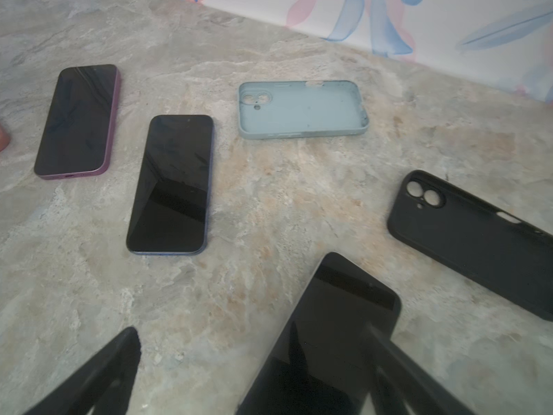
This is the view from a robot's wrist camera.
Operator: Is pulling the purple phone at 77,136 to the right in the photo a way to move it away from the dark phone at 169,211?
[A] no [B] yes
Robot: [A]
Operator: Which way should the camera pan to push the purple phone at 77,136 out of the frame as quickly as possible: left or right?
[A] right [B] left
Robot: [A]
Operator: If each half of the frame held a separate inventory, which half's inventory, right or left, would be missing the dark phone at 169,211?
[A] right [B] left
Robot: [A]
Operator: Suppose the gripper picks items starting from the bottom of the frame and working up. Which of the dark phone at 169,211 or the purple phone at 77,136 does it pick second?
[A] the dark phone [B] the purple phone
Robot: [B]
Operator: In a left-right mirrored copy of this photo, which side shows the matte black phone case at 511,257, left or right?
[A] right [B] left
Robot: [B]
